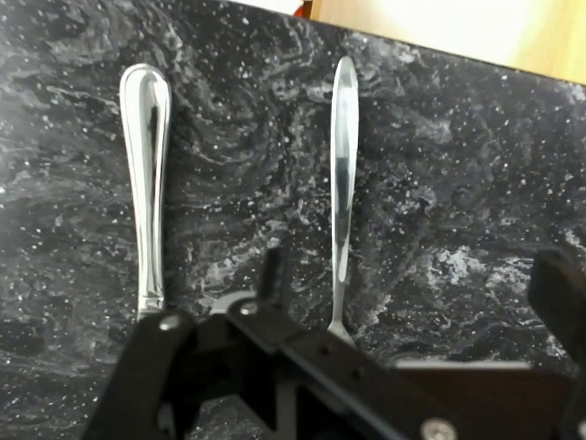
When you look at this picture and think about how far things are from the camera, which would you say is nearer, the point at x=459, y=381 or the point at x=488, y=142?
point at x=459, y=381
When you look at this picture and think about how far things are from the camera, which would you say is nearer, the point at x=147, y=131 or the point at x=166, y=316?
point at x=166, y=316
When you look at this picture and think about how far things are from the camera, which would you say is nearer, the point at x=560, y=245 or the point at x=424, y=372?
point at x=424, y=372
